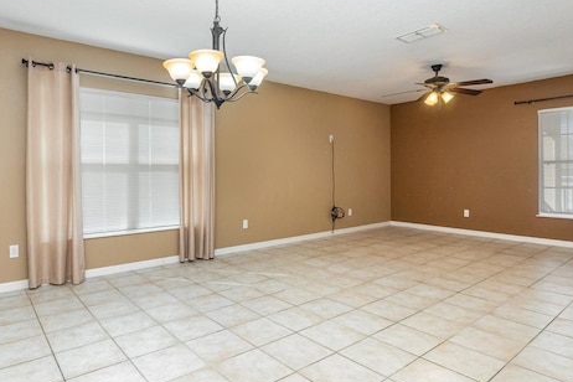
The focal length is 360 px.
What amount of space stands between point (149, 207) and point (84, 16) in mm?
2260

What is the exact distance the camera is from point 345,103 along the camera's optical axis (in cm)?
695

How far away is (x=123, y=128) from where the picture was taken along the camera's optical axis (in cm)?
409

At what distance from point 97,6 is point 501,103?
634 cm

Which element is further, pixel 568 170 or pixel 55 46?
pixel 568 170

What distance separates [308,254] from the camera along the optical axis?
5253 mm

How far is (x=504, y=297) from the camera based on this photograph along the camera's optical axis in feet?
12.1

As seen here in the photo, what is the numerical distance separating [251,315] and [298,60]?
3.20 m

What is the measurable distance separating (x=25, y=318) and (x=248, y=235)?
310 centimetres

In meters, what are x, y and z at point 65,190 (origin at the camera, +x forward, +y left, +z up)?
(3.56, 2.36, 0.01)

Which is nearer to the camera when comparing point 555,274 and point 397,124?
point 555,274

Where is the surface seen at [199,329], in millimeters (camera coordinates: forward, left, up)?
(2755, 687, -1067)

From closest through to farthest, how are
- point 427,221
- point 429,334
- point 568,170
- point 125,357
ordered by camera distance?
point 125,357
point 429,334
point 568,170
point 427,221

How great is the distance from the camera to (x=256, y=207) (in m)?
5.51

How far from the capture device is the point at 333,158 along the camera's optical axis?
22.1ft

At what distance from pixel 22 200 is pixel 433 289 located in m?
4.31

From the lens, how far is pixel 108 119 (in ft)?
13.0

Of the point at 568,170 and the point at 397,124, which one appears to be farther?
the point at 397,124

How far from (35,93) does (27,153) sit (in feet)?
2.02

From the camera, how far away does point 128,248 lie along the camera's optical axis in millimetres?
4165

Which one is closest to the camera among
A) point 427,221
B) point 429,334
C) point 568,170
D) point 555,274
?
point 429,334

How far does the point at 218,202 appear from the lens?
503cm

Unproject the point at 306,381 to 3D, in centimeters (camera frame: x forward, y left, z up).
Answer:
(216, -11, -110)
